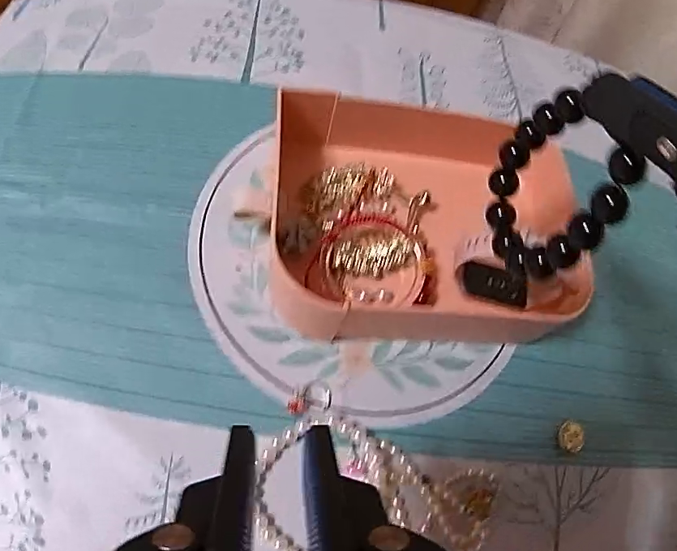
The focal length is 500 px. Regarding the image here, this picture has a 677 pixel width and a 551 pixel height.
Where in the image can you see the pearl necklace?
(387, 489)

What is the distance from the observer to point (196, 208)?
281 mm

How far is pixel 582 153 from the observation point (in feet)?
1.174

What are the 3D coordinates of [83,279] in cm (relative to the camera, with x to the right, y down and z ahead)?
(-14.1, 0.0, 25.1)

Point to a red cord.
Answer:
(366, 245)

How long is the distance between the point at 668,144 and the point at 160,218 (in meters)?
0.253

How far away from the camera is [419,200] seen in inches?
11.66

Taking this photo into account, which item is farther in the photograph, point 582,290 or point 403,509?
point 582,290

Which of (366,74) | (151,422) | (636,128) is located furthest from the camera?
(366,74)

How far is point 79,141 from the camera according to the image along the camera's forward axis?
0.946ft

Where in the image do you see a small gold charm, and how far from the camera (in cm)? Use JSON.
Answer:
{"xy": [568, 434], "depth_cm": 25.6}

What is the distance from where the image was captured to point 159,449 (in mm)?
223

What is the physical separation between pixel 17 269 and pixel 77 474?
125 millimetres

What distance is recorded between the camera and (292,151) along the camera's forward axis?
0.302 meters

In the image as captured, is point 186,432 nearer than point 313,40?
Yes

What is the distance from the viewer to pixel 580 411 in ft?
0.881

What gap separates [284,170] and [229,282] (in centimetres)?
7.8

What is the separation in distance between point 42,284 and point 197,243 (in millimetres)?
93

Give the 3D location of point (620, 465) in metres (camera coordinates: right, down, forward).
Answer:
(0.180, 0.111, 0.259)

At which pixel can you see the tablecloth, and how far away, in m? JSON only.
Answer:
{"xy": [47, 253], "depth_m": 0.254}

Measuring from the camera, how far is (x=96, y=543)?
0.645 ft
